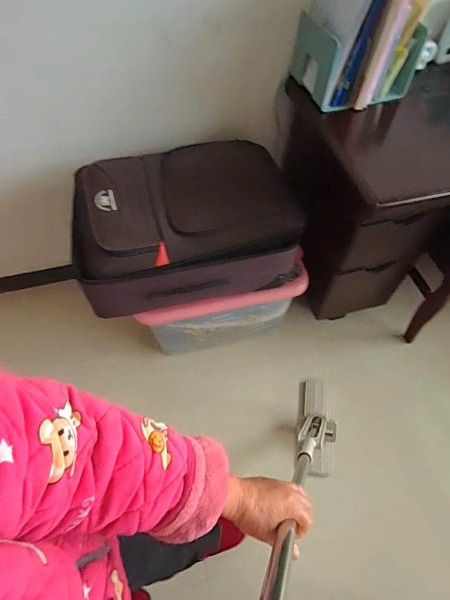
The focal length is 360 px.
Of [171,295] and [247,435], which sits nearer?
[171,295]

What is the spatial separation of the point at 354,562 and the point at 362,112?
1384 millimetres

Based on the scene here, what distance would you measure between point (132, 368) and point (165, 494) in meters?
1.094

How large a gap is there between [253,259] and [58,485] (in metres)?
0.749

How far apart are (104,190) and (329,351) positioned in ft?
3.257

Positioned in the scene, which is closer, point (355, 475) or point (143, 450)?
point (143, 450)

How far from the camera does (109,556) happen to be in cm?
44.8

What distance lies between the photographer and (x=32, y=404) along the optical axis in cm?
26.4

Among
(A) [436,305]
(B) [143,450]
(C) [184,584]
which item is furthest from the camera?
(A) [436,305]

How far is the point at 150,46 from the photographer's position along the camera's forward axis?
35.65 inches

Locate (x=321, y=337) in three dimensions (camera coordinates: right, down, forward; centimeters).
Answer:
(38.0, 14.9, 143.3)

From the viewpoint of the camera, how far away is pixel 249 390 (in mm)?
1363

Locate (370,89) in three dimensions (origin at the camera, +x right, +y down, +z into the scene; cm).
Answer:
(39.2, -56.8, 97.3)

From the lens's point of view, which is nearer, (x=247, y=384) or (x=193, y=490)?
(x=193, y=490)

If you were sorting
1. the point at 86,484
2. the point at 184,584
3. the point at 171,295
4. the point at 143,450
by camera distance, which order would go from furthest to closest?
the point at 184,584
the point at 171,295
the point at 143,450
the point at 86,484

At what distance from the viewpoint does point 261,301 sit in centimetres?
113.2

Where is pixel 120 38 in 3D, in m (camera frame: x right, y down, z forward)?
(-0.240, -0.605, 0.835)

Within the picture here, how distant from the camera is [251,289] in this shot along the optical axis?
42.76 inches

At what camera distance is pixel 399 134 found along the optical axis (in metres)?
1.162

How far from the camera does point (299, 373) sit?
1379 mm

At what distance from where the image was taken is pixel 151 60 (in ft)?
3.155

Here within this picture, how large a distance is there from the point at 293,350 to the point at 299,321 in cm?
11.8

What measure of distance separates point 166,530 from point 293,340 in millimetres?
1111
